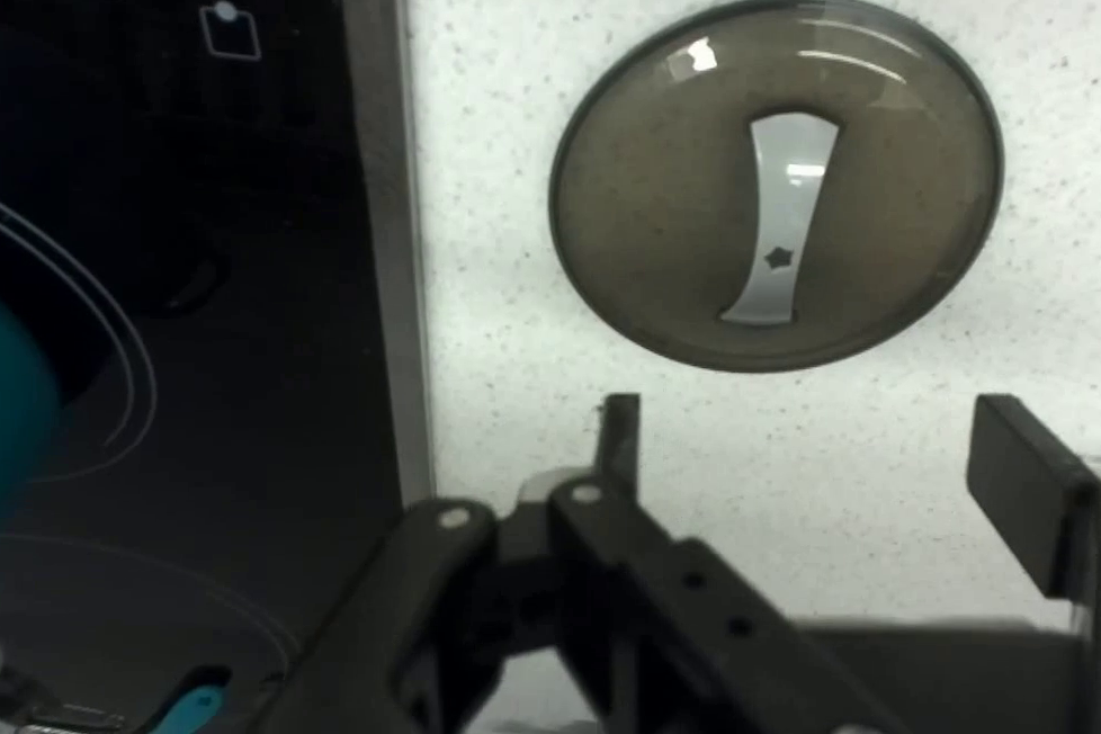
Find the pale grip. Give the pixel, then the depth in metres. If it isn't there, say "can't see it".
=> x=788, y=188, 0.188m
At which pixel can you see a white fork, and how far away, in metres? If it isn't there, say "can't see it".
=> can't see it
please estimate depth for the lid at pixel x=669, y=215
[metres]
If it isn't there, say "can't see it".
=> 0.200m
